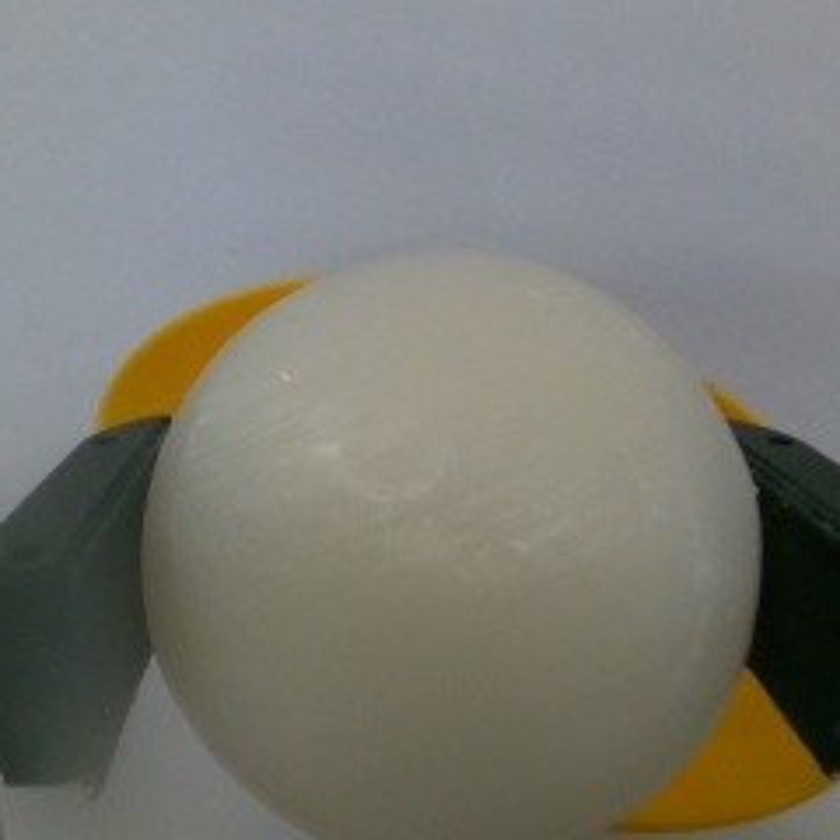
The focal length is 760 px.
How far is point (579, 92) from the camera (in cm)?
20.3
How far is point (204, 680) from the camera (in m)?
0.072
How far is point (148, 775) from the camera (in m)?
0.169
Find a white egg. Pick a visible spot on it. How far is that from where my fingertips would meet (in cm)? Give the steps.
Where the fingertips would meet: at (426, 463), depth ~ 11.2 cm
White egg: at (453, 516), depth ~ 6.6 cm
Ahead = object depth - fingertip depth = 6.6 - 11.2 = -4.6 cm
Right of the fingertips ~ -0.1 cm
Down from the fingertips ~ 0.2 cm
Total distance = sqrt(ahead**2 + right**2 + down**2) = sqrt((-4.6)**2 + (-0.1)**2 + 0.2**2) = 4.6 cm
